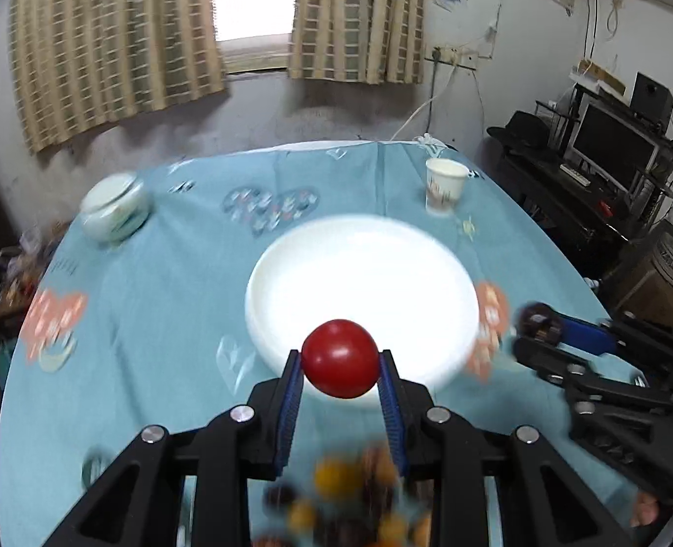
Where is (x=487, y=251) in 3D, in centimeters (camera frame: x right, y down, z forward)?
(22.7, -3.4, 41.1)

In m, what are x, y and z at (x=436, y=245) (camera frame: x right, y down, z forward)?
(0.130, -0.037, 0.378)

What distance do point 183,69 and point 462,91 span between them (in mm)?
1063

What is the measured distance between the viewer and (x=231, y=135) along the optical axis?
98.9cm

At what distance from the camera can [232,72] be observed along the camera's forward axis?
2.693ft

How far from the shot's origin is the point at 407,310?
340 millimetres

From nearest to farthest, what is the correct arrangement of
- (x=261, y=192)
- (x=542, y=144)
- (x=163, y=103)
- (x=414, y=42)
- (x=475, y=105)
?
1. (x=261, y=192)
2. (x=163, y=103)
3. (x=414, y=42)
4. (x=542, y=144)
5. (x=475, y=105)

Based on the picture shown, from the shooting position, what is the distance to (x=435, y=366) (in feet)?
0.91

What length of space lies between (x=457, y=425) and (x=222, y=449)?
58 mm

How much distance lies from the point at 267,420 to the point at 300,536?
201 mm

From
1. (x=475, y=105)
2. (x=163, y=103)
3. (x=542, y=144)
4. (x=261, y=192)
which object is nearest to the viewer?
(x=261, y=192)

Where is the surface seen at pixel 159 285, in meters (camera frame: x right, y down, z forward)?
(-0.235, 0.015, 0.350)

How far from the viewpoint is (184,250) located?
0.40 meters

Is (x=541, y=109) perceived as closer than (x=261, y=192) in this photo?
No

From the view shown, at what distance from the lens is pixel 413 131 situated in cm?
111.3

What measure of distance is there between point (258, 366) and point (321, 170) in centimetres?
39.8

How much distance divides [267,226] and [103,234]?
0.935 ft

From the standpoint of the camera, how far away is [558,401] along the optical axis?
0.818 feet

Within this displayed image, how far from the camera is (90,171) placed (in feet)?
2.82

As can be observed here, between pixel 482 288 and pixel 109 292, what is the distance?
0.51m

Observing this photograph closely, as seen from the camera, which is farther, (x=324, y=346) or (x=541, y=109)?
(x=541, y=109)

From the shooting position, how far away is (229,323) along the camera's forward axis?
0.32m

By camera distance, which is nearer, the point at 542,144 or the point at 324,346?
the point at 324,346
